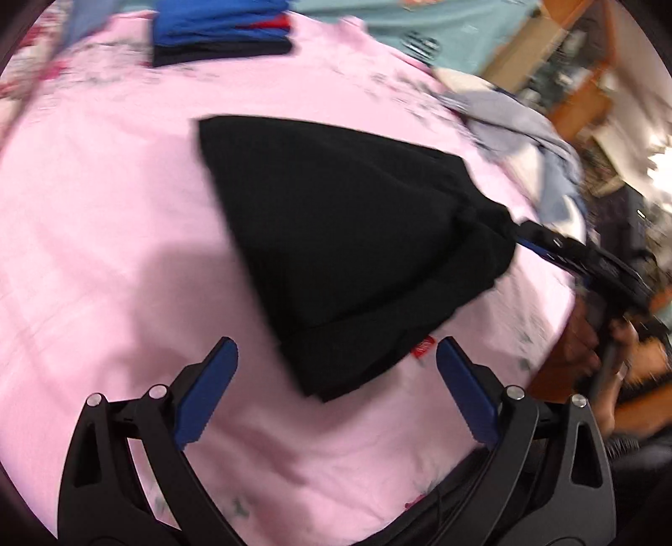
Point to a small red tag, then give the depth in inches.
422,348, 6.8 inches
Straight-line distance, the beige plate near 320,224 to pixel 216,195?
Can't see any beige plate.
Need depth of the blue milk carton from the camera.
Blue milk carton not visible.
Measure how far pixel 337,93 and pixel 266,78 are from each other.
Roughly 4.2 inches.
